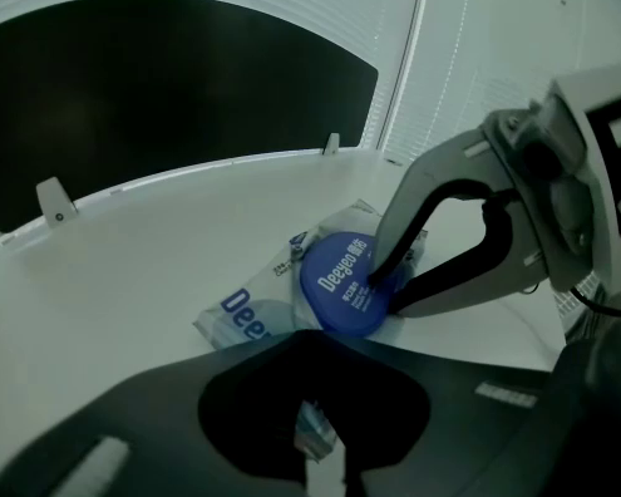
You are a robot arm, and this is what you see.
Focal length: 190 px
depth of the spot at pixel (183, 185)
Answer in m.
Around 0.227 metres.
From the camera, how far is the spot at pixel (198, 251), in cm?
Around 15.2 centimetres.
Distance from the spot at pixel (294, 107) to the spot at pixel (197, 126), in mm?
Just about 184 millimetres.
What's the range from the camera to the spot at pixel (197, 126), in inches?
About 8.5 inches from the camera.
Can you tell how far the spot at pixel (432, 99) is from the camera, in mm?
Close to 481 millimetres.
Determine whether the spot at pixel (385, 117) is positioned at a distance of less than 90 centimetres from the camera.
yes
